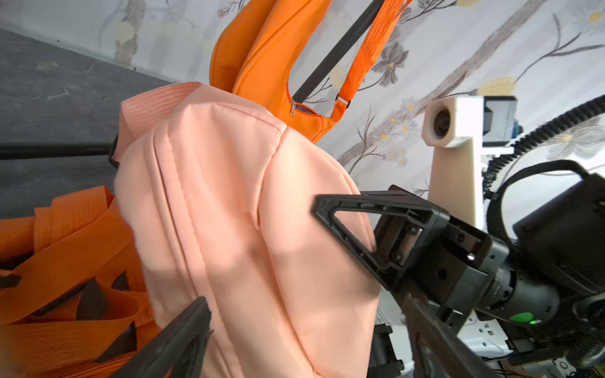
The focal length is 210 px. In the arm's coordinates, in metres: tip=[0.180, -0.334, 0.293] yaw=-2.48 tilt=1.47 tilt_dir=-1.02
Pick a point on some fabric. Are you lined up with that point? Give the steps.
Fabric: at (221, 177)
Going straight down, the gripper lands at: (228, 348)
Offset right in the picture ≈ -0.054 m
Offset up in the picture ≈ 0.062 m
Picture right, in the arm's axes = (cos(yaw), sin(yaw)) = (cos(-2.48), sin(-2.48)) = (-0.789, -0.614)
Picture up, in the arm's axes = (-sin(yaw), cos(yaw)) = (0.614, -0.789)
Move = offset right × picture right + offset up × picture up = -0.054 × (-0.789, -0.614) + 0.062 × (0.614, -0.789) = (0.081, -0.016) m
Target = tip + move = (0.180, -0.334) + (0.081, -0.016) = (0.261, -0.350) m
Length of the move = √(0.081² + (-0.016)²) = 0.083 m
Lined up (within 0.02 m)? 0.083 ≥ 0.02, so no
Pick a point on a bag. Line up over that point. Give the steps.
Bag: at (76, 295)
Going straight down, the gripper lands at: (228, 348)
Offset right in the picture ≈ -0.084 m
Offset up in the picture ≈ 0.062 m
Picture right, in the arm's axes = (cos(yaw), sin(yaw)) = (cos(-2.48), sin(-2.48)) = (-0.789, -0.614)
Picture up, in the arm's axes = (-sin(yaw), cos(yaw)) = (0.614, -0.789)
Move = offset right × picture right + offset up × picture up = -0.084 × (-0.789, -0.614) + 0.062 × (0.614, -0.789) = (0.104, 0.003) m
Target = tip + move = (0.180, -0.334) + (0.104, 0.003) = (0.284, -0.331) m
Length of the move = √(0.104² + 0.003²) = 0.104 m
Lined up to begin with (within 0.02 m)? 0.104 ≥ 0.02, so no
